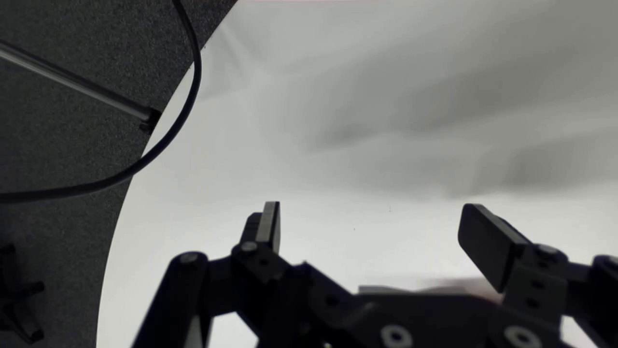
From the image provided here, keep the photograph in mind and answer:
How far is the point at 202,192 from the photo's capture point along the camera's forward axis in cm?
27.4

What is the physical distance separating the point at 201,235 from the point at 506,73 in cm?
24.5

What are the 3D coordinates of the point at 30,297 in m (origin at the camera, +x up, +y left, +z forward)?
(-0.771, 1.695, 2.052)

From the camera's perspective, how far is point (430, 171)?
0.622 feet

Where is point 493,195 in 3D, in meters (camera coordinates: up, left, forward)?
(-0.011, -0.101, 0.177)

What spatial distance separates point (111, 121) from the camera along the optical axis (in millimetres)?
1478

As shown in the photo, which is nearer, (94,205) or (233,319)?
(233,319)

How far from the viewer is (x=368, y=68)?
7.79 inches

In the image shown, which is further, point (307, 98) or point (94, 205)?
point (94, 205)

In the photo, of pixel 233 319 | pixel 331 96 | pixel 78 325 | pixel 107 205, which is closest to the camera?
pixel 331 96

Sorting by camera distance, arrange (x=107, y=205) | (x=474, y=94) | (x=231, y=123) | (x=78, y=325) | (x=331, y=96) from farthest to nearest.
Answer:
1. (x=78, y=325)
2. (x=107, y=205)
3. (x=231, y=123)
4. (x=331, y=96)
5. (x=474, y=94)

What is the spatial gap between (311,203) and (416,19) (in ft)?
0.422

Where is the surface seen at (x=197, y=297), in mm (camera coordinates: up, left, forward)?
(-33, 29, 89)

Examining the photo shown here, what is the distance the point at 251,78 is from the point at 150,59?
1.294 m

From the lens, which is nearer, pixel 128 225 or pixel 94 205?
pixel 128 225

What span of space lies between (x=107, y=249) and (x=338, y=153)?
69.82 inches

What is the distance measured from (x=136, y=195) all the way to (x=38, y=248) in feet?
7.135

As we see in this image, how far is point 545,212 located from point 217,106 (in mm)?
220

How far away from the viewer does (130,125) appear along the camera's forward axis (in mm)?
1428

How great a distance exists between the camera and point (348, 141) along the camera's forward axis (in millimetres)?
210

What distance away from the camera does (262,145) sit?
24.0 cm

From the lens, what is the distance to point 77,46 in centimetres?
151.8

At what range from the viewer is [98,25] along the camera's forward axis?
4.708 ft
